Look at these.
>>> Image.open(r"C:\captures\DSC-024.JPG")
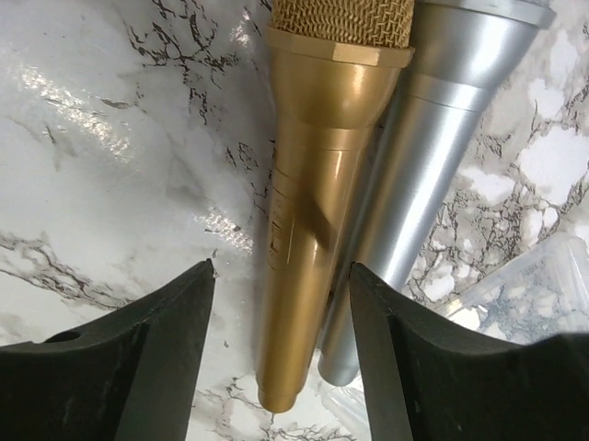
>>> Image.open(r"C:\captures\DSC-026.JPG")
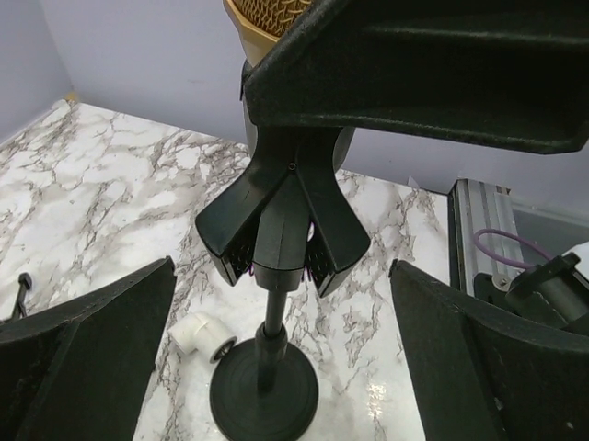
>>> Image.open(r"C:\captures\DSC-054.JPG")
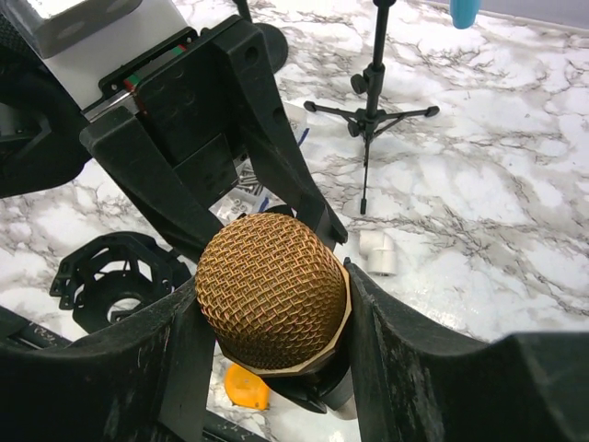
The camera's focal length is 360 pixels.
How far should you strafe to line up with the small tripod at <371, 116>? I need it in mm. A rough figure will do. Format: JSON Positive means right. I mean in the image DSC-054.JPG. {"right_mm": 105}
